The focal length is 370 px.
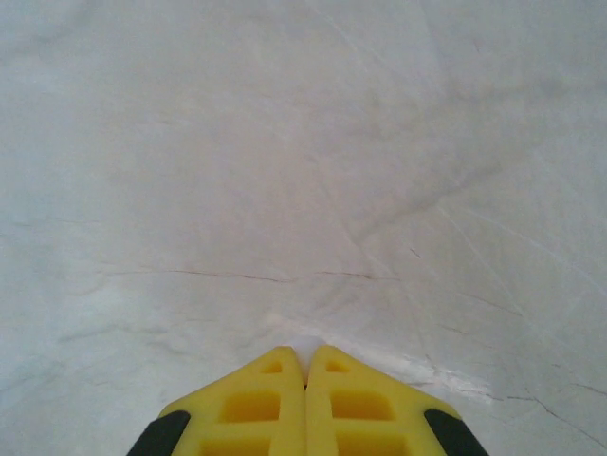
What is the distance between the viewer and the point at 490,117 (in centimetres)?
13.7

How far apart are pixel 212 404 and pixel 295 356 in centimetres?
2.5

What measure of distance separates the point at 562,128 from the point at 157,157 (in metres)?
0.18

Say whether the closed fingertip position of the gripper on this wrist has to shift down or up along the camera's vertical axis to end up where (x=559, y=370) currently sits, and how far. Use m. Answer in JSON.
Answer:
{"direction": "down", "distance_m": 0.021}

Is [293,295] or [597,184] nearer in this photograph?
[597,184]

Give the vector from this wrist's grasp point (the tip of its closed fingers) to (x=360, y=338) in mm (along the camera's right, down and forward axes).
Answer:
(28, 16, 82)

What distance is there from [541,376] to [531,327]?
21 millimetres

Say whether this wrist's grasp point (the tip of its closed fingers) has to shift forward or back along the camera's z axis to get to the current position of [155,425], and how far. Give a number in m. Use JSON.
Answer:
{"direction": "back", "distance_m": 0.033}

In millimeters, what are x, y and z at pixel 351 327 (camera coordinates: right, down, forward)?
(25, 46, 175)

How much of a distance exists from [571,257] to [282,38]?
145 mm

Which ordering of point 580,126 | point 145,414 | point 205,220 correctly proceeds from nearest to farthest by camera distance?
1. point 580,126
2. point 205,220
3. point 145,414

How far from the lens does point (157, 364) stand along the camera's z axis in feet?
0.75

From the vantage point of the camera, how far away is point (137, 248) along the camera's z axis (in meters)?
0.22

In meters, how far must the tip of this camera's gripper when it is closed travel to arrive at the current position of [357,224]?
0.08

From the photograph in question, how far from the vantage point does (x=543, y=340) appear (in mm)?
145

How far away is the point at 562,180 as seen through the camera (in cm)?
13.3

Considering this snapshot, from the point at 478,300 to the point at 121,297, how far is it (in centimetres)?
20.0

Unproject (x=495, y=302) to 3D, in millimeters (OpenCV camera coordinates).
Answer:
(79, 29, 149)

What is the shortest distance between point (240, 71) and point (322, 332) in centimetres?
12.9

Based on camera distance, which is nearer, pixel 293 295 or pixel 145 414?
pixel 293 295

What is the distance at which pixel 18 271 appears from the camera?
265 millimetres

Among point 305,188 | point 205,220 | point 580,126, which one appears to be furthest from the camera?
point 205,220

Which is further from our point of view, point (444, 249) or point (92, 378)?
point (92, 378)

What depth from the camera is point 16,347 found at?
28.5 cm

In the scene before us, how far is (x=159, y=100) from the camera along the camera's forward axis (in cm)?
19.1

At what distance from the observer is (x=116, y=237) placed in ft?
0.73

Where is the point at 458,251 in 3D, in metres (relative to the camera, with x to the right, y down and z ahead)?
(0.065, 0.009, 0.151)
